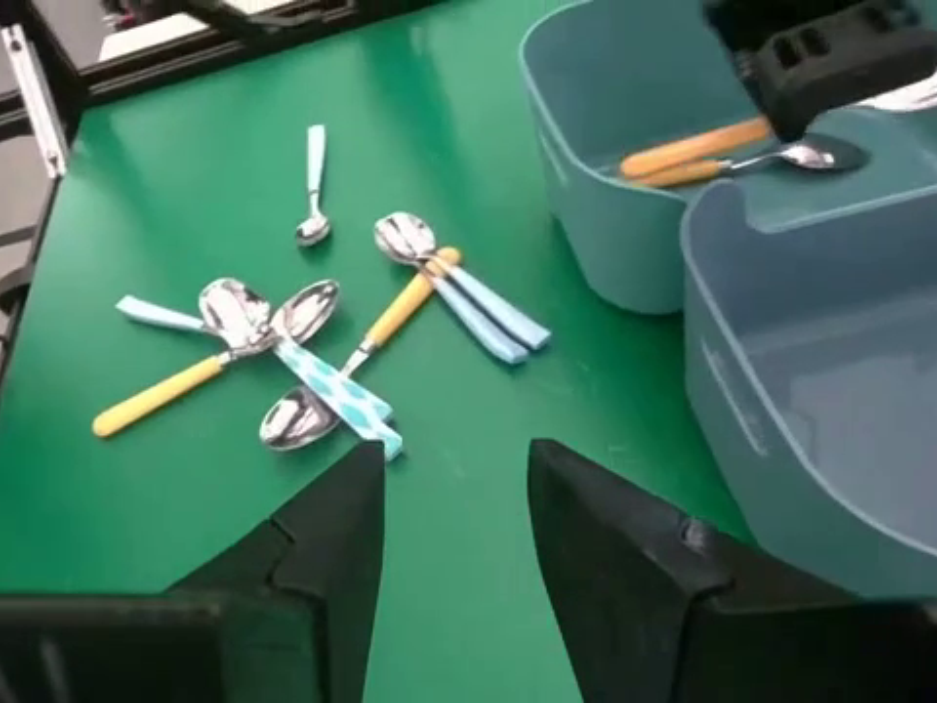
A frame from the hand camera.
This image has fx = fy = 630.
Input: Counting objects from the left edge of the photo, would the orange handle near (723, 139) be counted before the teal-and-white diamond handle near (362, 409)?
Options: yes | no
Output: no
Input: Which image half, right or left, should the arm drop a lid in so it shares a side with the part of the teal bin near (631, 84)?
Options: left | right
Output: right
